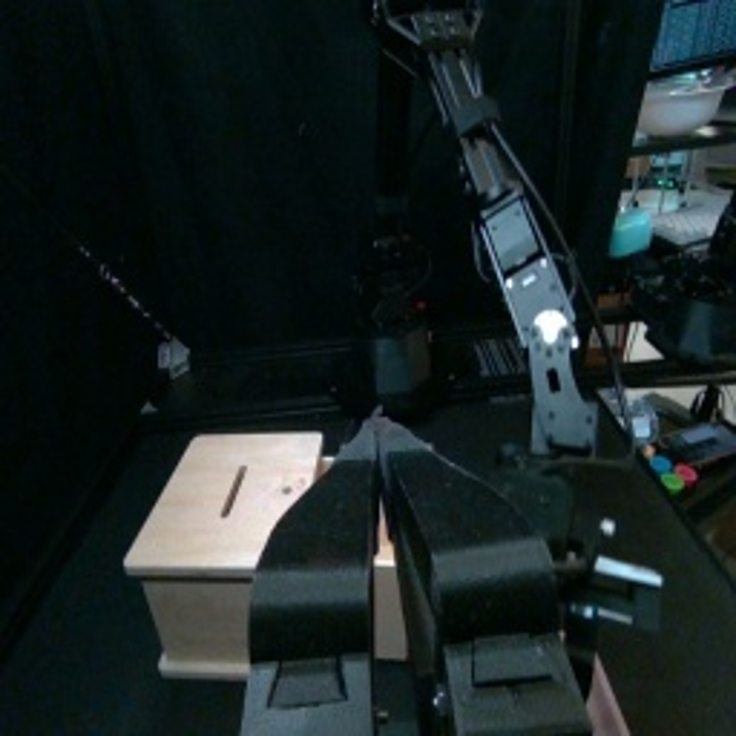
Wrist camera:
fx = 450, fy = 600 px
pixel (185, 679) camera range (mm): 443
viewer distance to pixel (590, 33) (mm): 702
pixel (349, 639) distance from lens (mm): 70
